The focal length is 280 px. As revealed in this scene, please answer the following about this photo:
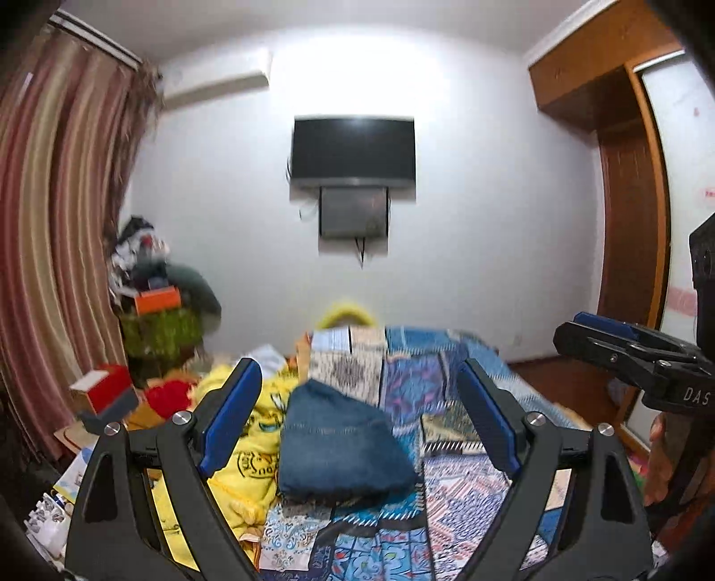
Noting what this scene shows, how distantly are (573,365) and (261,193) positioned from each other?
274.8 centimetres

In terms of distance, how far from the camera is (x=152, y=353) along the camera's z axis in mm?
1216

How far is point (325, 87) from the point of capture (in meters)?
1.415

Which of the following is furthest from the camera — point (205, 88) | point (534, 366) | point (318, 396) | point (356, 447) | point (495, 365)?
point (534, 366)

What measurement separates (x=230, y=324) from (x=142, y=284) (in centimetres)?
66.6

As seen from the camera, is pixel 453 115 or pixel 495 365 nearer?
pixel 495 365

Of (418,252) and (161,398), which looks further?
(418,252)

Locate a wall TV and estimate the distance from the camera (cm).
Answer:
(353, 151), 144.8 cm

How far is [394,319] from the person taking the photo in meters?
1.723

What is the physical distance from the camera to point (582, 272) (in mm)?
1706

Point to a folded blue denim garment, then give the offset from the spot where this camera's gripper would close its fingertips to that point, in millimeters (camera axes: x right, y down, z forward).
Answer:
(340, 447), offset (-31, 253, 304)

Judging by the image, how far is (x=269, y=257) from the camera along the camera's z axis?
161.5cm

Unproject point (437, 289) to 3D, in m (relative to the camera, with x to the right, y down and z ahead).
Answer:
(0.506, 0.011, 1.693)

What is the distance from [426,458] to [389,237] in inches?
52.21

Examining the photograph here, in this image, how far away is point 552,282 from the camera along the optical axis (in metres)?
1.712

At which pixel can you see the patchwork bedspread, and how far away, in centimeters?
(451,486), 37.8 centimeters

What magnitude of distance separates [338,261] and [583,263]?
1.980 m

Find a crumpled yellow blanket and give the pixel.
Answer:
(241, 447)

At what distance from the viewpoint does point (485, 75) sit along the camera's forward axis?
139.8 cm

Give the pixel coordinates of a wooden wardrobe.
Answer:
(625, 200)

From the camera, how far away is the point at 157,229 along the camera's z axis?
1.536 meters

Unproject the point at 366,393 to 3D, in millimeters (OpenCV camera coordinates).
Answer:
(26, 304, 748)
